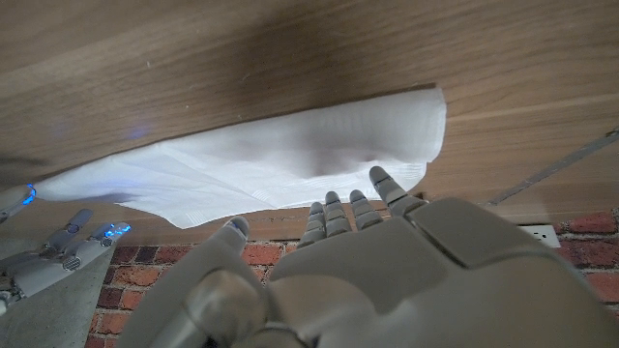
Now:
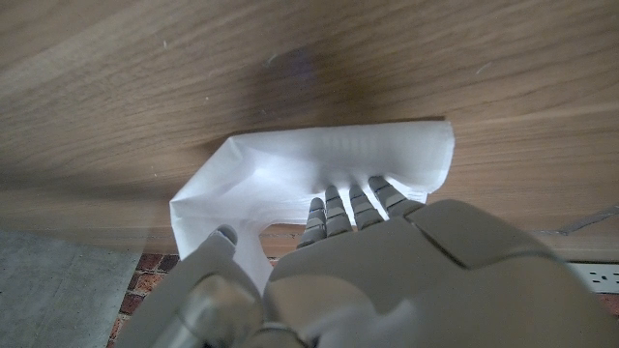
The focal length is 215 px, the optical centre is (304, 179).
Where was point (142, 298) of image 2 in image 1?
[121, 291]
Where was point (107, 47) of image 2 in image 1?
[91, 65]
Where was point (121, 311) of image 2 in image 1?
[99, 306]
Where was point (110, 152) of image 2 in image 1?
[87, 152]
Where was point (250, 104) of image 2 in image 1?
[227, 111]
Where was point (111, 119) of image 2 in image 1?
[90, 123]
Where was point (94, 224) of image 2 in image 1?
[62, 221]
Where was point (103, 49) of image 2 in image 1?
[87, 67]
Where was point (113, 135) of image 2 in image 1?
[91, 137]
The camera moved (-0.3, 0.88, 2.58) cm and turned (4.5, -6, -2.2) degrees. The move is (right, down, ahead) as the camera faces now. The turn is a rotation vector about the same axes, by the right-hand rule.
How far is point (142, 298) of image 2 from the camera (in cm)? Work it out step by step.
Same point in image 1: (121, 291)
Lens distortion: small, but non-square pixels can throw off triangulation
Depth by eye ≈ 78.5 cm
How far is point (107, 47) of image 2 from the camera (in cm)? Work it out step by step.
Same point in image 1: (91, 65)
Lens distortion: small, but non-square pixels can throw off triangulation
Depth by eye ≈ 10.6 cm
